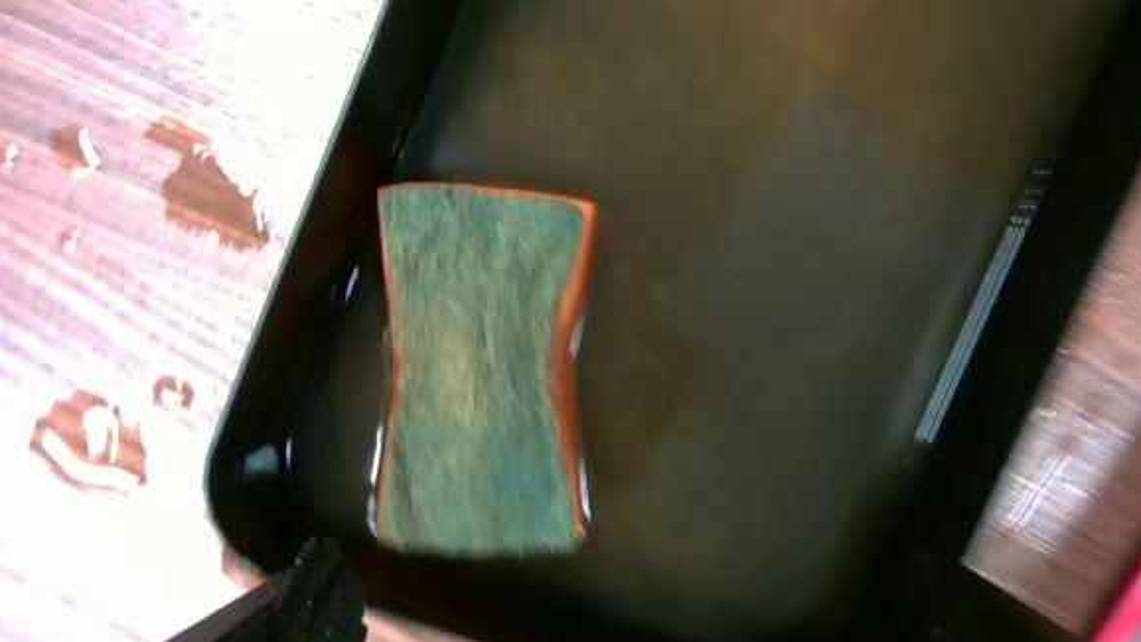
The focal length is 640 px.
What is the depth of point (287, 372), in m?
0.160
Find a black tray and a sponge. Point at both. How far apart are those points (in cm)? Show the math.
Black tray: pixel (798, 145), depth ≈ 18.6 cm
Sponge: pixel (486, 247), depth ≈ 15.3 cm
Difference in the image plane ≈ 9.1 cm
Depth difference = 18.6 - 15.3 = 3.3 cm
Straight-line distance = √(difference in the image plane² + depth difference²) = √(9.1² + 3.3²) = 9.7 cm
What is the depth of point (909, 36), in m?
0.187
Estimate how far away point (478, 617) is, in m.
0.171
